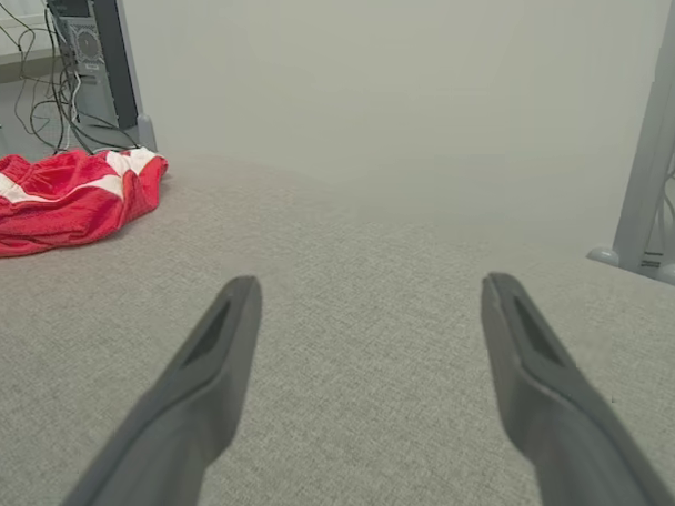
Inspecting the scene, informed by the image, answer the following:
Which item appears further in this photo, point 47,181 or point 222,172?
point 222,172

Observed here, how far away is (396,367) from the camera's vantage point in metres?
0.26

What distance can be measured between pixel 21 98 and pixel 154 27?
153.3 cm

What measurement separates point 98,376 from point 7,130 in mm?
1965

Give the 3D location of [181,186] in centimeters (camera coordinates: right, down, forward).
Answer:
(-13.6, -5.8, 48.3)

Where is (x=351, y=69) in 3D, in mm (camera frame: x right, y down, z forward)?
(19, -260, 769)

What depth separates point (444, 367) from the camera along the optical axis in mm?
259

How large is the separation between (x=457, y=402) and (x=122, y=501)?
0.20m

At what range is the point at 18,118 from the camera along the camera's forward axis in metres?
2.02

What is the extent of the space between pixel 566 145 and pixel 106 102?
1.67m

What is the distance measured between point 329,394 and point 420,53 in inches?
21.85

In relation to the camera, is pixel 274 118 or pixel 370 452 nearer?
pixel 370 452

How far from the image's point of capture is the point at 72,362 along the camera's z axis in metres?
0.27

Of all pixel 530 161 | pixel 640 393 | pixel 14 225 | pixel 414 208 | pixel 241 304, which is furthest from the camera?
pixel 414 208

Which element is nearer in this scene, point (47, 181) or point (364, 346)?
point (364, 346)

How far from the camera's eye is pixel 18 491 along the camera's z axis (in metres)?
0.21

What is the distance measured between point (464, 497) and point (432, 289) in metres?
0.14

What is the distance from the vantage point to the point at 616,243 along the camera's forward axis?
62.2 cm

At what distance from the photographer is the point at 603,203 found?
61.0 cm

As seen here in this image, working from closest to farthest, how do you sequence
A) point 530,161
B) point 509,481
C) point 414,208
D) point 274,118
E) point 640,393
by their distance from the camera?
1. point 509,481
2. point 640,393
3. point 530,161
4. point 414,208
5. point 274,118

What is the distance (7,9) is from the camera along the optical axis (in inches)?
90.78

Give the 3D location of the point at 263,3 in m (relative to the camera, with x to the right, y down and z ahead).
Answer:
(-0.112, -0.378, 0.828)

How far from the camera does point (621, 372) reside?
256 mm
